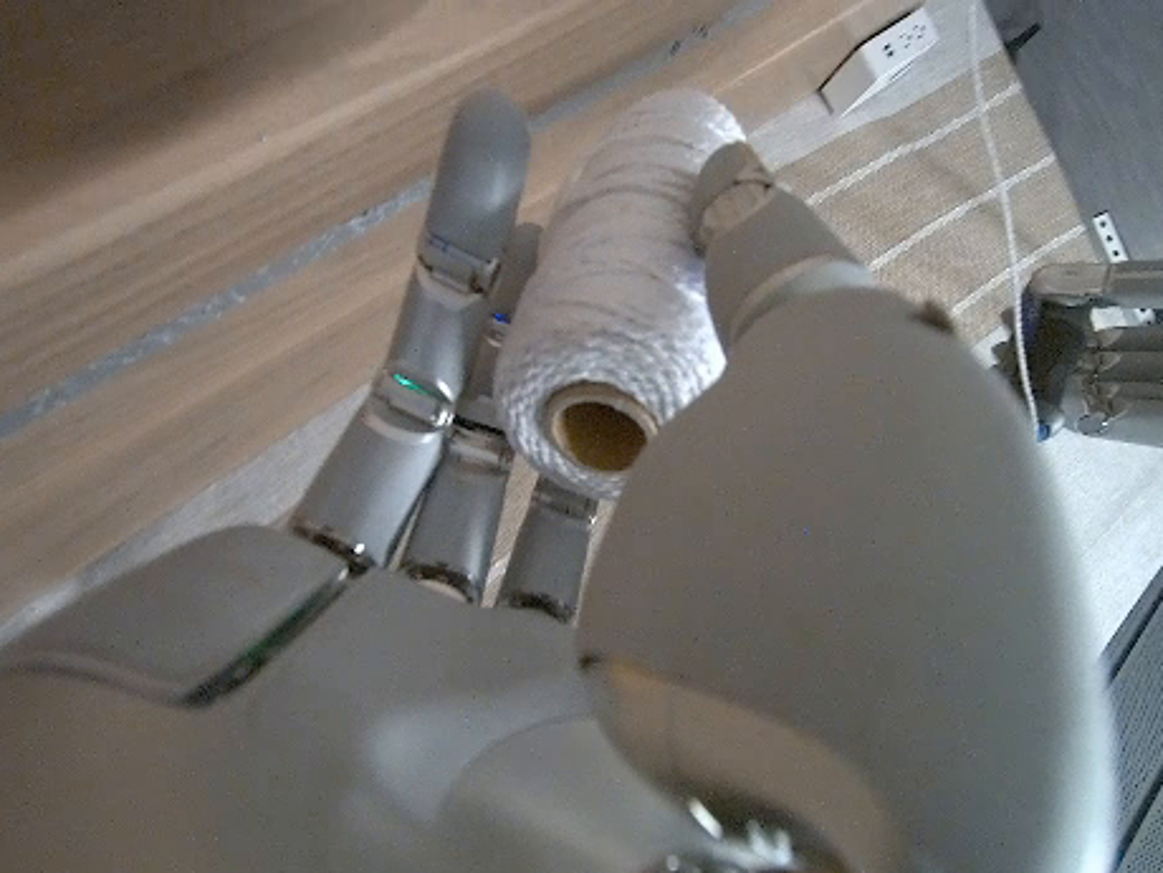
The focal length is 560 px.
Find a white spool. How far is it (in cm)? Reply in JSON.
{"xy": [605, 320], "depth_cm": 10.3}
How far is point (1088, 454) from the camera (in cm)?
78.8
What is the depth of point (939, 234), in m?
0.760
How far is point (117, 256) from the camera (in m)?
0.207
